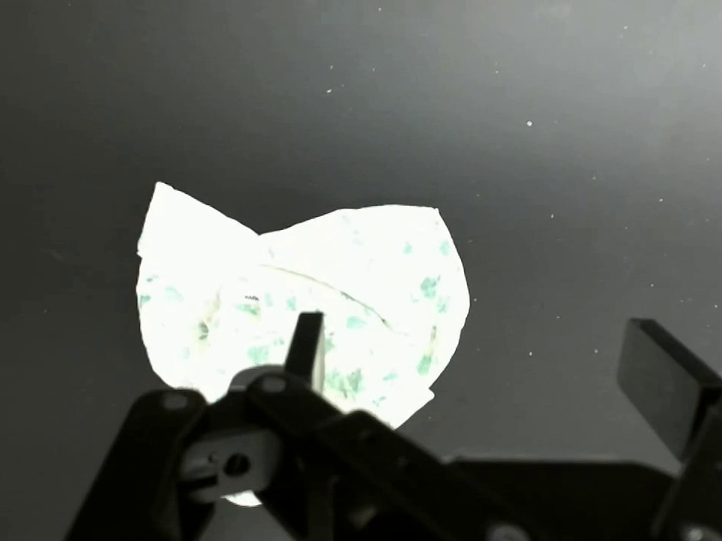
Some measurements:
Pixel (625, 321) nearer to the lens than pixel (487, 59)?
No
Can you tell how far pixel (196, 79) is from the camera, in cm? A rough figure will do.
32
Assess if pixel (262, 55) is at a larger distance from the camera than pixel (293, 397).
Yes
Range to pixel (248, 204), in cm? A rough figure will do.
34
